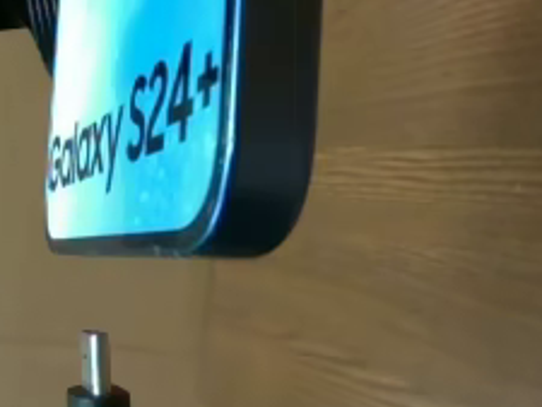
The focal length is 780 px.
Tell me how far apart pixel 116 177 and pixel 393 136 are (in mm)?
537

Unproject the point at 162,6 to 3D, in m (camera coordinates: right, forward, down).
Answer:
(-0.011, 0.075, -0.019)

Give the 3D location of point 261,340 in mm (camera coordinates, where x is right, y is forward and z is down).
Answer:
(-12, 765, 134)

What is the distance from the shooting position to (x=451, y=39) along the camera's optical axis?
563 mm

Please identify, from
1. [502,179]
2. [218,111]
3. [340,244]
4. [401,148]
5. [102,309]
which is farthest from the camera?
[102,309]

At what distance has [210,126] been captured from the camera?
0.06 m

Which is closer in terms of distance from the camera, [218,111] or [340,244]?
[218,111]

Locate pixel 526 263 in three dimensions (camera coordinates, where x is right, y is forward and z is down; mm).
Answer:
(143, 480, 36)

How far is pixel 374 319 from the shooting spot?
1.981 ft

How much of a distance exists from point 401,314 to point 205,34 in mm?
531

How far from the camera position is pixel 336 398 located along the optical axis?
0.64m

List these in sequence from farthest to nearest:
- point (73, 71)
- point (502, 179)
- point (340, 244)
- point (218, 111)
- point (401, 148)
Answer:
1. point (340, 244)
2. point (401, 148)
3. point (502, 179)
4. point (73, 71)
5. point (218, 111)

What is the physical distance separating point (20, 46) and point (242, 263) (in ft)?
1.06

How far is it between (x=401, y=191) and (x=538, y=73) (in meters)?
0.14

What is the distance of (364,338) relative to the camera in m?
0.61

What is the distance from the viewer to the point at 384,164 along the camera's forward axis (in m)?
0.62

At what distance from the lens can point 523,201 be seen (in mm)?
488

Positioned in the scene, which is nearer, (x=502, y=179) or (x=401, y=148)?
(x=502, y=179)

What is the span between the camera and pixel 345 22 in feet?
2.27

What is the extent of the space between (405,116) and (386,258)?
0.343ft

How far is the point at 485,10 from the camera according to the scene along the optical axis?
53.7cm

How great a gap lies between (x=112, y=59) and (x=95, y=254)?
2.3cm

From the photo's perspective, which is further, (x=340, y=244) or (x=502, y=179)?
(x=340, y=244)
